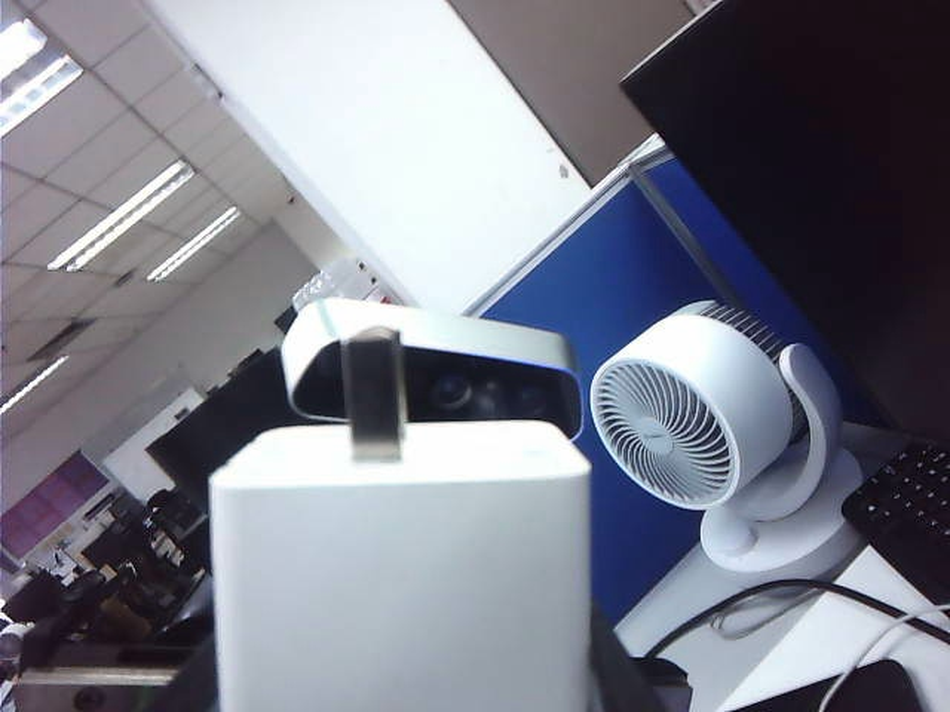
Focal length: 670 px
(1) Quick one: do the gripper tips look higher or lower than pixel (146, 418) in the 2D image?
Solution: Lower.
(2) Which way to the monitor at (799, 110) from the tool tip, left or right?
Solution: Right.
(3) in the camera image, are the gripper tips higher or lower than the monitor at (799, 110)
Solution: Lower.
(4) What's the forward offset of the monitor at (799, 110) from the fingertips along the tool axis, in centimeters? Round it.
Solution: Approximately 32 cm.
